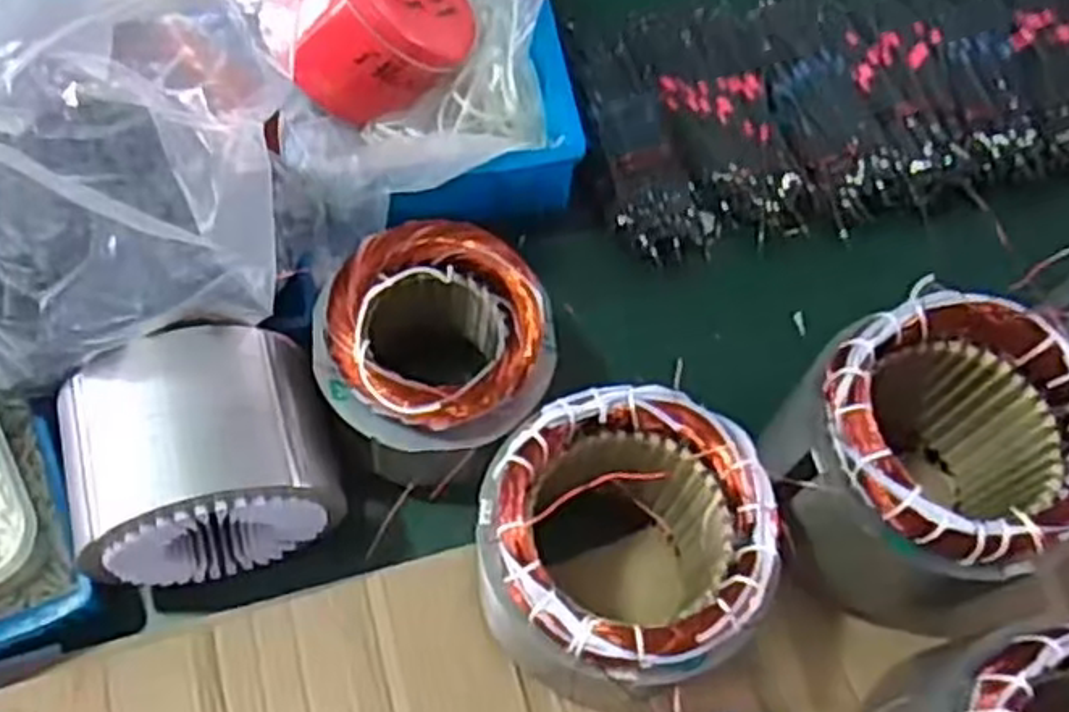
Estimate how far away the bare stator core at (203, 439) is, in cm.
59.0
